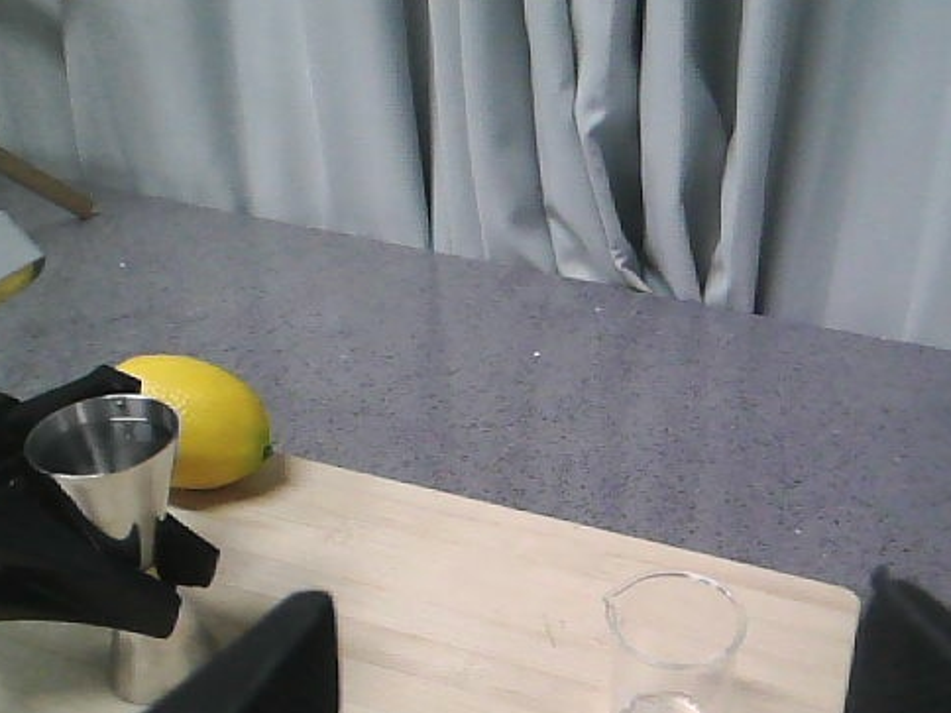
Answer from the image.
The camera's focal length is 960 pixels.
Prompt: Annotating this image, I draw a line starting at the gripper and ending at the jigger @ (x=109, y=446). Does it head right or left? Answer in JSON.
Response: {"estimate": "left"}

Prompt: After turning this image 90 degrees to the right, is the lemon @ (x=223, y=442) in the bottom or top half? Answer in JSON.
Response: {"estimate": "top"}

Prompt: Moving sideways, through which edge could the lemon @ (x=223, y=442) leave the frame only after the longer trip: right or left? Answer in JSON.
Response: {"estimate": "right"}

